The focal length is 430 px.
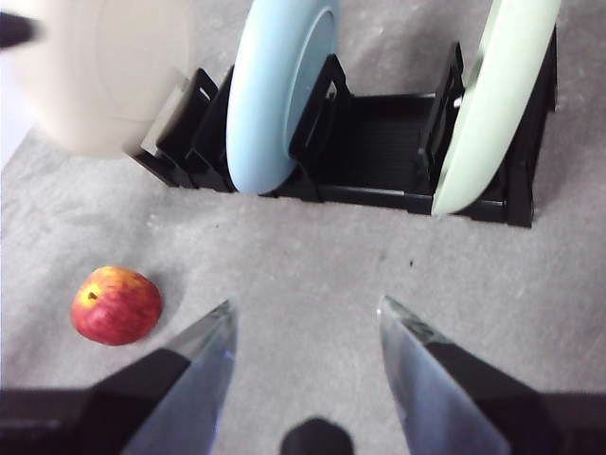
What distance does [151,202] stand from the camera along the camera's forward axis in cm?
52.6

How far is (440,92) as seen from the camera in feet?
1.023

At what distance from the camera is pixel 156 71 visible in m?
0.414

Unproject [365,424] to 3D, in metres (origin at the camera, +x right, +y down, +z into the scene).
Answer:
(0.038, 0.137, 0.298)

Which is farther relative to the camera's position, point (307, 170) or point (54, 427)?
point (307, 170)

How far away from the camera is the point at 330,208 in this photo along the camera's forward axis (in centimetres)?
39.8

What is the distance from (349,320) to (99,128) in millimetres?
278

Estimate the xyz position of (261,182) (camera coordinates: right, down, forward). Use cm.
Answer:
(-3.9, -3.5, 34.4)

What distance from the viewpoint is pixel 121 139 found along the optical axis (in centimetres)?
41.5

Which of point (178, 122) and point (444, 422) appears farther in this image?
point (178, 122)

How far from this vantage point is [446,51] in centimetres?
42.7

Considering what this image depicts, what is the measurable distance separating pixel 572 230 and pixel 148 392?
304 mm

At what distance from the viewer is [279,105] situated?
28.9 cm

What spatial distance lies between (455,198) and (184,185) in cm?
35.1

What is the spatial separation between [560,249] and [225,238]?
0.296 m

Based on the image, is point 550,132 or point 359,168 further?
point 359,168

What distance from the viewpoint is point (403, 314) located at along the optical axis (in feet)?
0.388

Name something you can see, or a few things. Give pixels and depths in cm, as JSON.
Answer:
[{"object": "small apple", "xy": [116, 304], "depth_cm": 38.2}]
